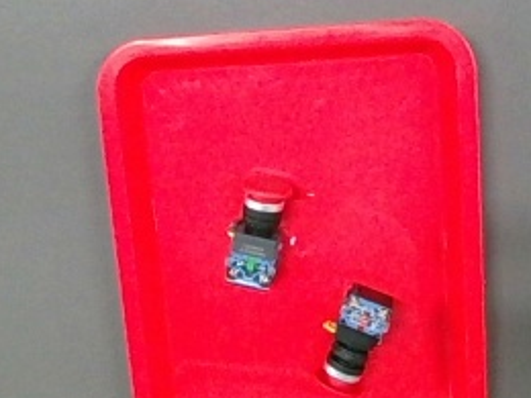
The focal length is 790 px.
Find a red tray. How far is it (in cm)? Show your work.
Position in the image: (354, 111)
Edge pixels: (119, 259), (480, 242)
Size in the image = √((480 − 119)² + (259 − 242)²) = 361 px
Physical size ≈ 26.6 cm
Depth = focal length × physical size ÷ size in the image = 790 × 26.6 ÷ 361 = 58.2 cm
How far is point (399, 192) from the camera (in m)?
0.581
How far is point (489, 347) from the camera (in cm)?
59.9
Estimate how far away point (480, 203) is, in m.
0.562
